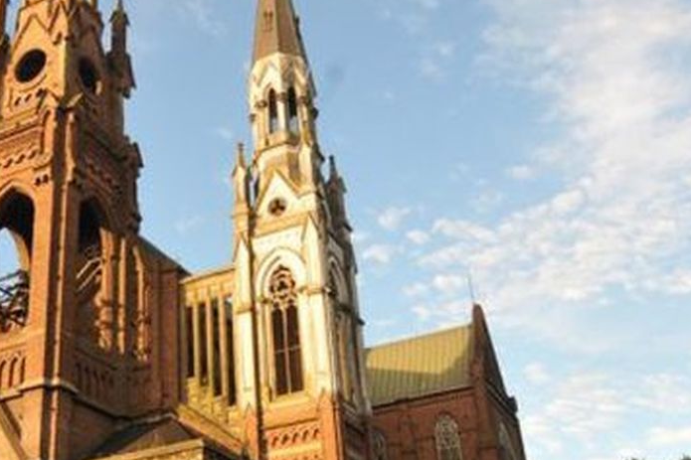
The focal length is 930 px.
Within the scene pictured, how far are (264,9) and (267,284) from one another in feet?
47.3

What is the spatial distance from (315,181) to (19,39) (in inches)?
562

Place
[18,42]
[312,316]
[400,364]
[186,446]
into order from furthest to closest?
[400,364] → [18,42] → [312,316] → [186,446]

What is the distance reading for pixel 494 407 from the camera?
43911mm

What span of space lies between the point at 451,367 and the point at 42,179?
2304 centimetres

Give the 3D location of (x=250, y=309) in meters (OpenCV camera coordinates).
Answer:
(-3.36, 2.79, 32.29)

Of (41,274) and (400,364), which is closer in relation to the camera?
(41,274)

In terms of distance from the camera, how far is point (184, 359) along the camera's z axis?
33450 millimetres

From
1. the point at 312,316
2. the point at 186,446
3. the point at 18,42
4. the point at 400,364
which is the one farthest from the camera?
the point at 400,364

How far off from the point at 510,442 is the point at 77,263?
2357 cm

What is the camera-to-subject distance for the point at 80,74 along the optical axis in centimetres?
3745

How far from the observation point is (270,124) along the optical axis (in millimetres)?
37777

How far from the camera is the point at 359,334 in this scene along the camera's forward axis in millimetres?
34264

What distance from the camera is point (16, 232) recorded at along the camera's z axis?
37.2 metres

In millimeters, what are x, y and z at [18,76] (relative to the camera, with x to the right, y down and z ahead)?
(-13507, -6356, 37399)

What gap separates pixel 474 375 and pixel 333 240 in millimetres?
12646

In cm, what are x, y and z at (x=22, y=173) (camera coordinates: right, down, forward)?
(-1202, -214, 3355)

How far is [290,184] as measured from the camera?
34.8 m

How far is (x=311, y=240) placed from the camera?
33.0 meters

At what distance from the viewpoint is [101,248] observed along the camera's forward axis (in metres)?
35.1

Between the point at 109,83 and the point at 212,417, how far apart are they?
16.0 m

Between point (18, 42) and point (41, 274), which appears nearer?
point (41, 274)

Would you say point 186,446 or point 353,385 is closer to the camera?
point 186,446
